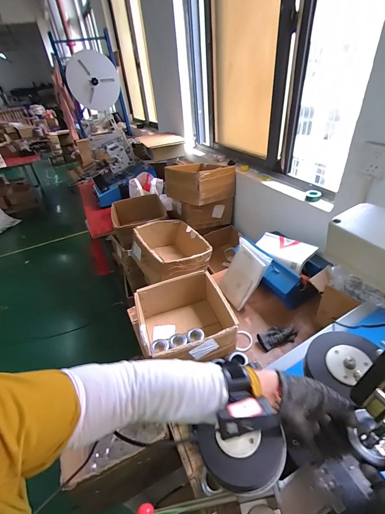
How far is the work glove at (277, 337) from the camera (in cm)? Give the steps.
Opposite edges: (259, 343), (296, 329)
Real size ≈ 15.3 cm
Apparent size = sqrt((296 - 259)^2 + (343 - 329)^2) = 40 px
Focal length ≈ 250 px
Distance from the camera = focal length * real size / apparent size = 250 * 15.3 / 40 = 95.6 cm
